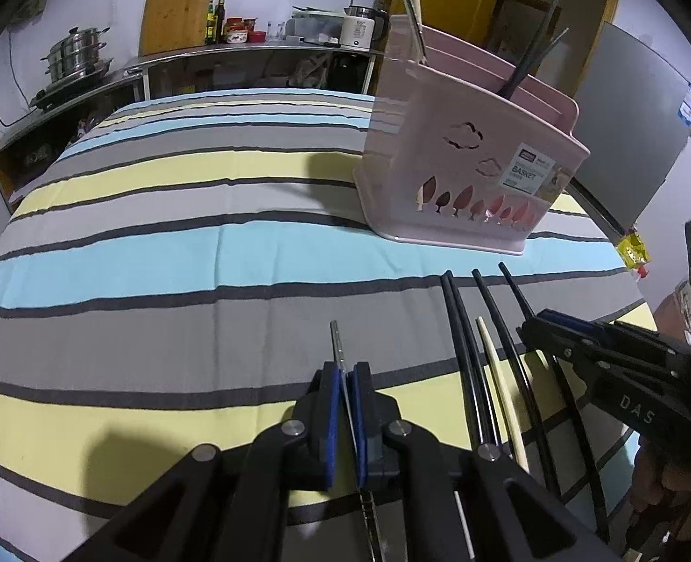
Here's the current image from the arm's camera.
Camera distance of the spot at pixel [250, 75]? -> about 112.5 cm
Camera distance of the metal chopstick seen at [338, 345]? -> about 12.9 cm
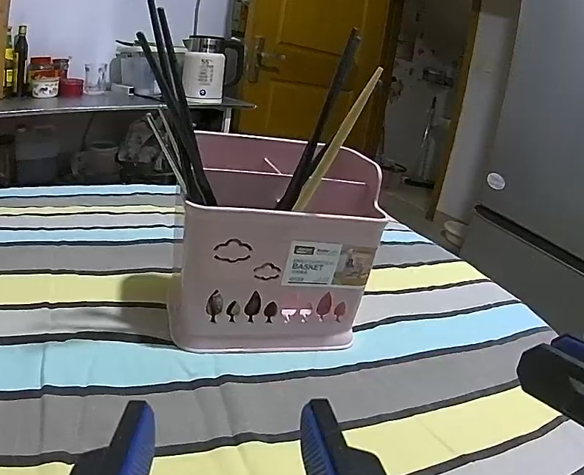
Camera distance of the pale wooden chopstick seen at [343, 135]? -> about 28.2 cm
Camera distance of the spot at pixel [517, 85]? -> about 114.8 cm
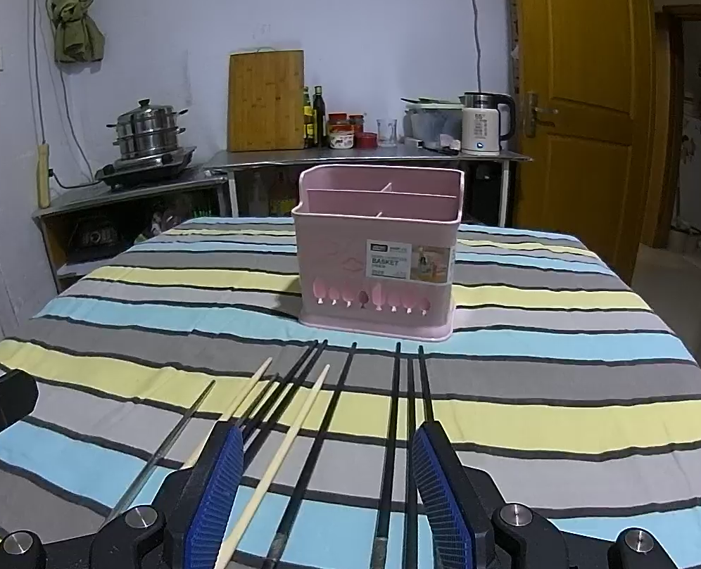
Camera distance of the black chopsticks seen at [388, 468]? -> about 24.9 cm
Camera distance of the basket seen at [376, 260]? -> about 36.9 cm
